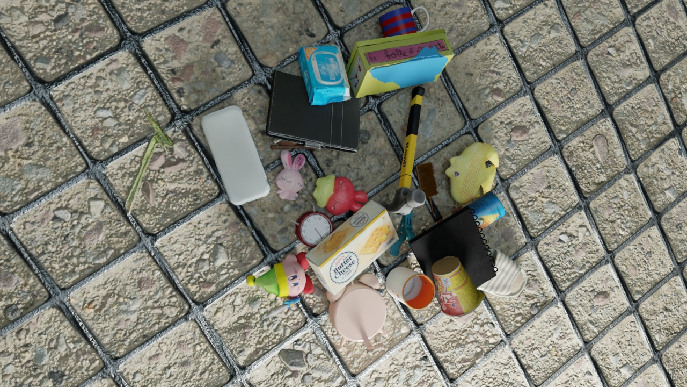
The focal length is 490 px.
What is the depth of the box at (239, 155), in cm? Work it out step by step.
Edges: (218, 110), (252, 200)
Actual size ≈ 20.9 cm
Apparent size = √((252 - 218)² + (200 - 110)²) = 96 px
Distance = focal length × actual size / apparent size = 490 × 20.9 / 96 = 106.7 cm
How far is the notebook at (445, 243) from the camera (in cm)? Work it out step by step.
Edges: (441, 220), (478, 287)
Actual size ≈ 18.1 cm
Apparent size = √((478 - 441)² + (287 - 220)²) = 77 px
Distance = focal length × actual size / apparent size = 490 × 18.1 / 77 = 115.2 cm
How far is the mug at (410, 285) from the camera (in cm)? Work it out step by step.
Edges: (388, 274), (432, 299)
Actual size ≈ 12.1 cm
Apparent size = √((432 - 388)² + (299 - 274)²) = 51 px
Distance = focal length × actual size / apparent size = 490 × 12.1 / 51 = 116.3 cm
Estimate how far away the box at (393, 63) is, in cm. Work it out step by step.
Edges: (346, 74), (452, 51)
Actual size ≈ 24.6 cm
Apparent size = √((452 - 346)² + (74 - 51)²) = 108 px
Distance = focal length × actual size / apparent size = 490 × 24.6 / 108 = 111.6 cm
